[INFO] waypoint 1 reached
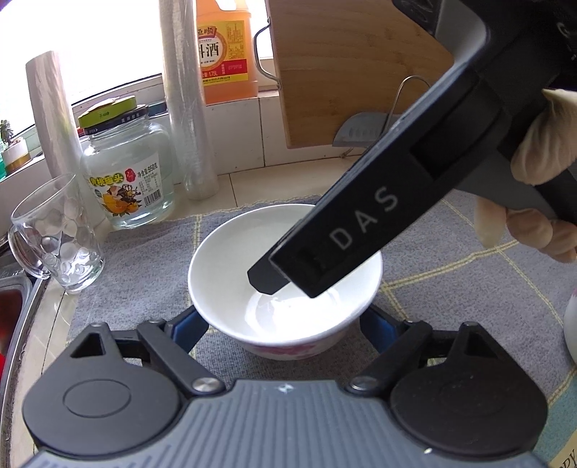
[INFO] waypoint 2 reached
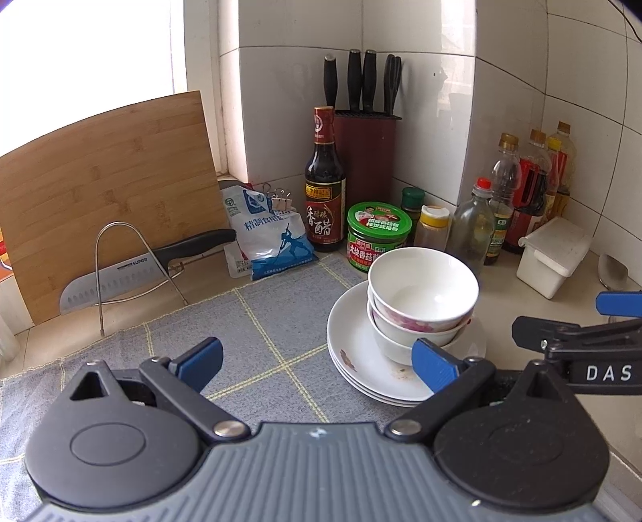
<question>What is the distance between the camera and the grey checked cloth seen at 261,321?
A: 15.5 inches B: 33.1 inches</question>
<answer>A</answer>
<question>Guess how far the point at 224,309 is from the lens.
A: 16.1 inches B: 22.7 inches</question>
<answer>A</answer>
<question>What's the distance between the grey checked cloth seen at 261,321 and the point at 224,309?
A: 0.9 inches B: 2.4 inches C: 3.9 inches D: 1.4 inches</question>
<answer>B</answer>
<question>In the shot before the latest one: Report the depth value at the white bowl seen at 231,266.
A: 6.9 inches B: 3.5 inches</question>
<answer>A</answer>
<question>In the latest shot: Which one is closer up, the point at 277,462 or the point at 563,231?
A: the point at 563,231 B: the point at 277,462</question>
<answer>B</answer>
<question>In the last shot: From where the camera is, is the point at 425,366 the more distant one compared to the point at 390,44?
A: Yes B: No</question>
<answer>B</answer>
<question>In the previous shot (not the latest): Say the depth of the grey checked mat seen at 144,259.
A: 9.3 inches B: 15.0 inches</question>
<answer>A</answer>
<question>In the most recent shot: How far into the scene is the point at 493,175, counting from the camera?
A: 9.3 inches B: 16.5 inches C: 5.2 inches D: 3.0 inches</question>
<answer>B</answer>
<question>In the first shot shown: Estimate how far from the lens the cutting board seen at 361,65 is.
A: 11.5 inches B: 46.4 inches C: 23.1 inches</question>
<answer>A</answer>
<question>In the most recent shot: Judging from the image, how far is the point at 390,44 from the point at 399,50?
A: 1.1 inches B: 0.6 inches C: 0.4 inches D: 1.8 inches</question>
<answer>A</answer>
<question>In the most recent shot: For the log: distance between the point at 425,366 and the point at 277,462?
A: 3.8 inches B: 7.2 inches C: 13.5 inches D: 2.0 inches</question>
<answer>A</answer>
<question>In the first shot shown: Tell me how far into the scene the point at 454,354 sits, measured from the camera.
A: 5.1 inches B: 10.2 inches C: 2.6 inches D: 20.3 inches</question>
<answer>C</answer>
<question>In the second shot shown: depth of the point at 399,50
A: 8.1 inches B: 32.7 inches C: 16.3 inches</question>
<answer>C</answer>
